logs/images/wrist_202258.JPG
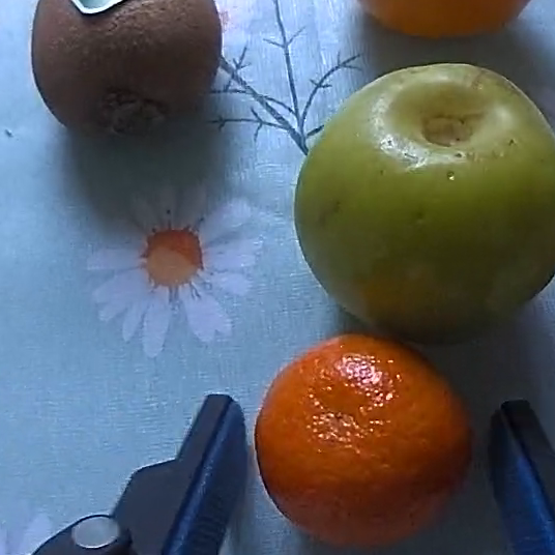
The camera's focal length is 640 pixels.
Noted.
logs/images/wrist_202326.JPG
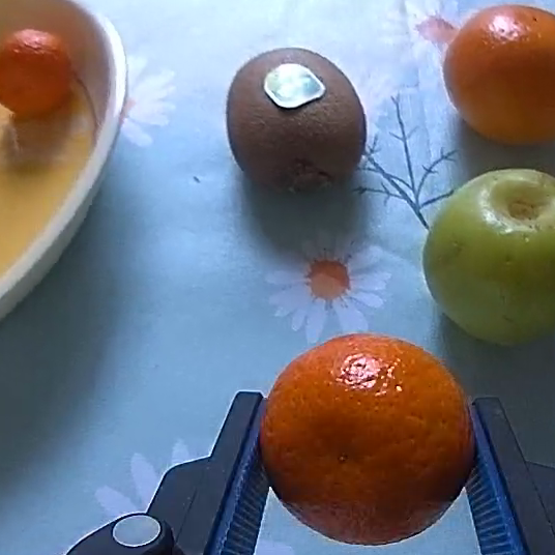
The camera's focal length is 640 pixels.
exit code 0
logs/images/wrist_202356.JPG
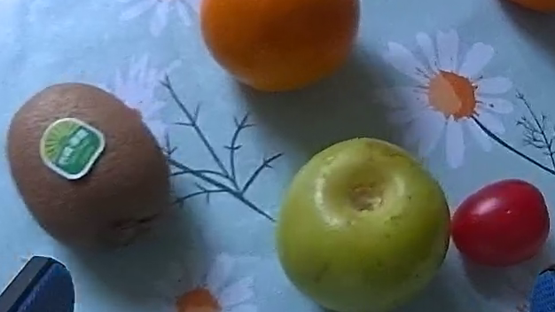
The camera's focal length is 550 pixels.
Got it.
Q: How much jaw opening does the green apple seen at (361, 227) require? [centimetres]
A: ~5 cm
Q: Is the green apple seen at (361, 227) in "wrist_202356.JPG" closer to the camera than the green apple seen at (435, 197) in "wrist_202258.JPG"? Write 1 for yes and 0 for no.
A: 0
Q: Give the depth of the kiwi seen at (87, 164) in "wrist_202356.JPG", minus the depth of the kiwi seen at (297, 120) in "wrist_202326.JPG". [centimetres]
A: -5 cm
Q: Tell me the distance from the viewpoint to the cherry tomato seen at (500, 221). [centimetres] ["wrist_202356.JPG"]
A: ~17 cm
